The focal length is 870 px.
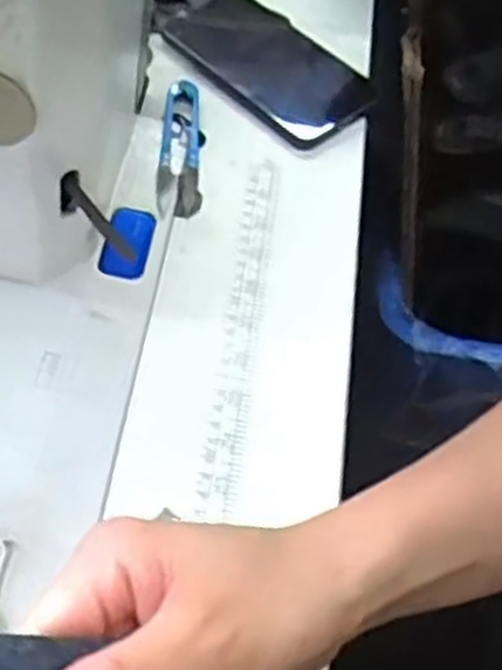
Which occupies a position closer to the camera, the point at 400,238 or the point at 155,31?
the point at 155,31

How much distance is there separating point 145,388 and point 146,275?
76 millimetres

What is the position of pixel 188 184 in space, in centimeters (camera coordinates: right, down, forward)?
(-4.1, -9.8, 55.7)

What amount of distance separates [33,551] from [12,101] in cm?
21.3

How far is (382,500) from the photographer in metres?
0.325

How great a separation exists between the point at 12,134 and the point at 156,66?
0.813 ft

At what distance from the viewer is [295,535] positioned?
0.963 ft

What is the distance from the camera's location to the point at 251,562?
10.73 inches

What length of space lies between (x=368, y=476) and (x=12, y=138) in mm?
540

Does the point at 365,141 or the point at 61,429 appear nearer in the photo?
the point at 61,429

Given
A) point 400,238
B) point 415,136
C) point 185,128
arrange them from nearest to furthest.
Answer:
point 185,128, point 415,136, point 400,238

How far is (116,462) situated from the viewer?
0.448 meters

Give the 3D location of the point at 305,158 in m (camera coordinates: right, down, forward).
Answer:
(0.036, -0.117, 0.573)

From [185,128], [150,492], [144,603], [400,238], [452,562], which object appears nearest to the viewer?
[144,603]

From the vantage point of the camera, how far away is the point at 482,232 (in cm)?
67.1

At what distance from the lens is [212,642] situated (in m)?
0.252

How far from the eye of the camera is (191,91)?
59.7 cm

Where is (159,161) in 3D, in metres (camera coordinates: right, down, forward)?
(-0.060, -0.115, 0.564)

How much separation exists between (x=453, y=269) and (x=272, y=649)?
498 mm

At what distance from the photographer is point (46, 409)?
45.6 centimetres

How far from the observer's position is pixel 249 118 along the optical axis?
1.931 feet

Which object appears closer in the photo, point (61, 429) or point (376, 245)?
point (61, 429)

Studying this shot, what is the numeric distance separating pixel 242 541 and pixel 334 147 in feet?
1.170
